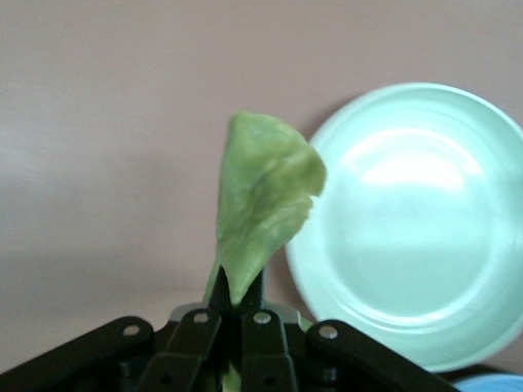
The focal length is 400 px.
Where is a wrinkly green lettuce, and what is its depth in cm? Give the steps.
Location: (273, 173)
Opposite edges: (257, 274), (281, 120)
Size in the image = √((281 - 257)² + (274 - 120)²) = 156 px
True size ≈ 5.6 cm
Depth = focal length · true size / size in the image = 400 · 5.6 / 156 = 14.4 cm
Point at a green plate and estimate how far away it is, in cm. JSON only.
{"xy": [423, 247], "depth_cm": 28.9}
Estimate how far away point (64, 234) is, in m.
0.266
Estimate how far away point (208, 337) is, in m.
0.106
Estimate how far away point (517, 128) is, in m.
0.291
